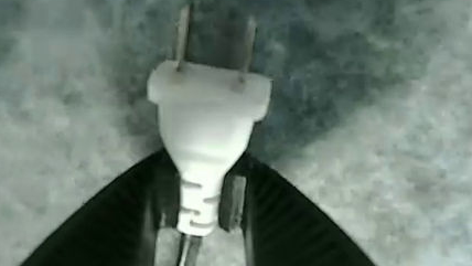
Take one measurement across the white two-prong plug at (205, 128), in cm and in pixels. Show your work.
Physical span ≈ 2.0 cm
Edge pixels: (158, 107), (246, 147)
Span in the image = √((246 − 158)² + (147 − 107)²) = 97 px
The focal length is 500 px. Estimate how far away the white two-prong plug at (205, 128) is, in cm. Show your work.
Distance = focal length × physical span / span in the image = 500 × 2.0 / 97 = 10.3 cm
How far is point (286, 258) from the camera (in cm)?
9.1
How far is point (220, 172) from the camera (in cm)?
10.3
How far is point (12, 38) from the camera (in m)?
0.107
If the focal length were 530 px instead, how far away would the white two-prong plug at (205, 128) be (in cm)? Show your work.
Distance = focal length × physical span / span in the image = 530 × 2.0 / 97 = 10.9 cm
